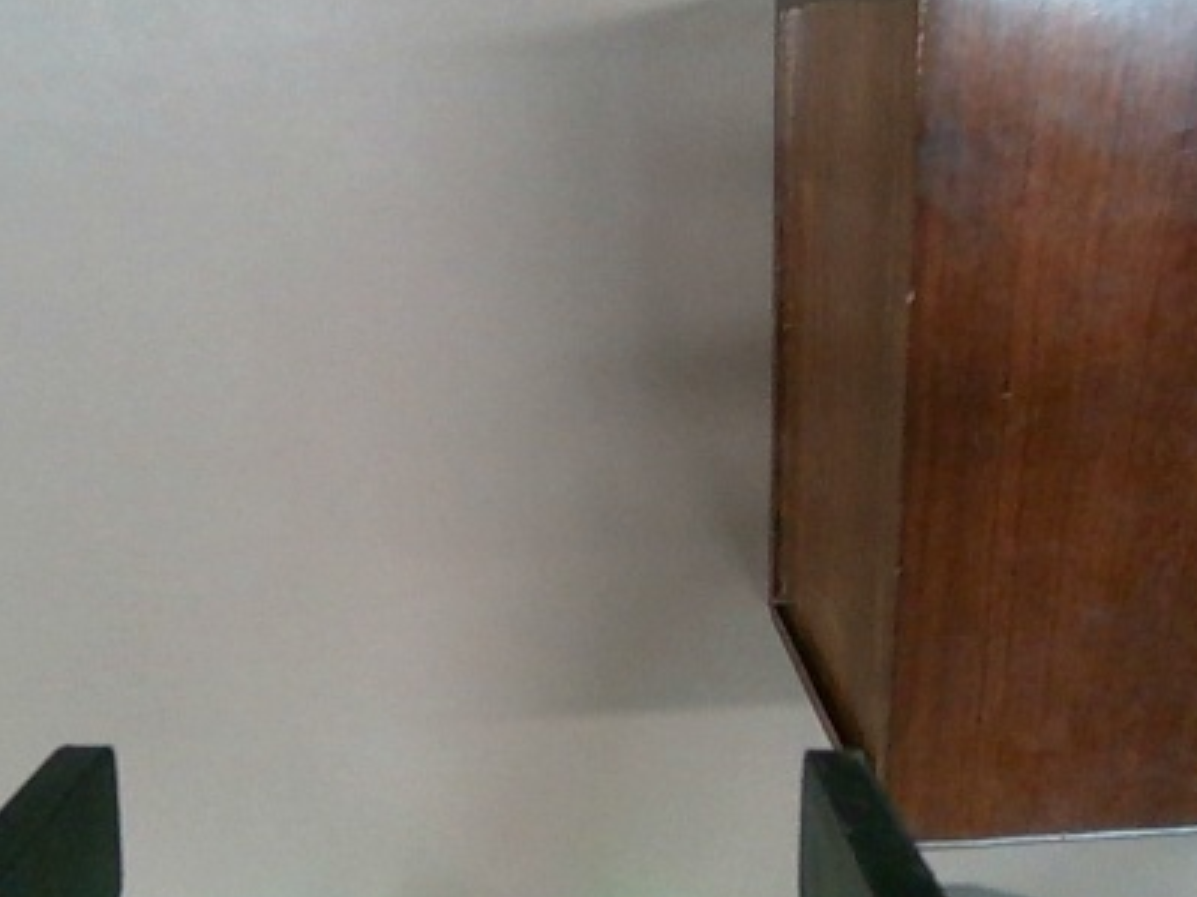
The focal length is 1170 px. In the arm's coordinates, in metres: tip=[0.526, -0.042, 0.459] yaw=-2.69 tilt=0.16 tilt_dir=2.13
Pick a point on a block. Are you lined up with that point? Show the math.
Block: at (1132, 217)
Going straight down, the gripper lands at: (496, 278)
Offset right in the picture ≈ 0.225 m
Offset up in the picture ≈ 0.052 m
Picture right, in the arm's axes = (cos(yaw), sin(yaw)) = (cos(-2.69), sin(-2.69)) = (-0.900, -0.436)
Picture up, in the arm's axes = (-sin(yaw), cos(yaw)) = (0.436, -0.900)
Move = offset right · picture right + offset up · picture up = 0.225 · (-0.900, -0.436) + 0.052 · (0.436, -0.900) = (-0.180, -0.145) m
New position = tip + move = (0.526, -0.042) + (-0.180, -0.145) = (0.346, -0.187) m
Length of the move = √((-0.180)² + (-0.145)²) = 0.231 m
Lined up (within 0.02 m)? 0.231 ≥ 0.02, so no
